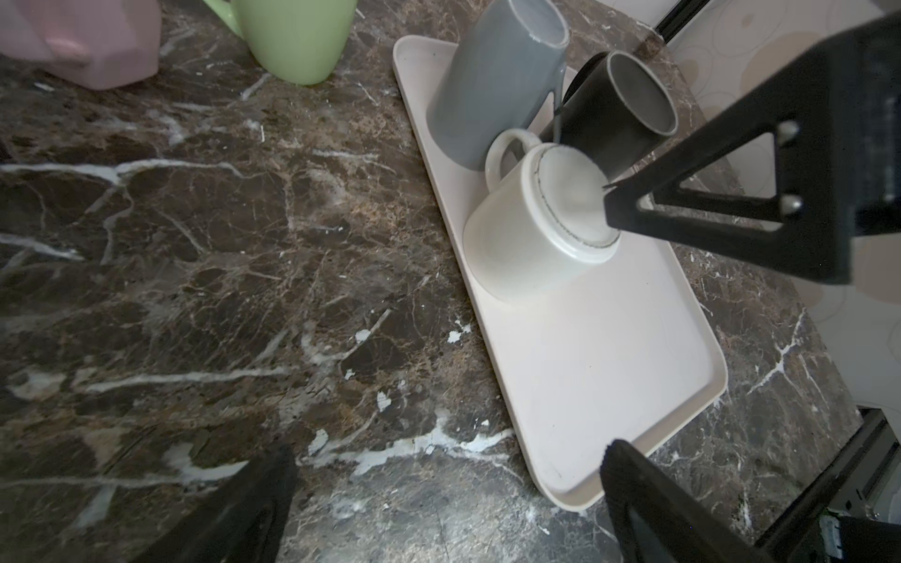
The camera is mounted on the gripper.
> Of the green mug at (292, 32) or the black mug at (617, 112), which would a right-moving sweep hit last?
A) the green mug B) the black mug
B) the black mug
> On a mirror-reversed display of this view, which side of the black mug at (617, 112) would the green mug at (292, 32) show up on, right or left?
A) left B) right
B) right
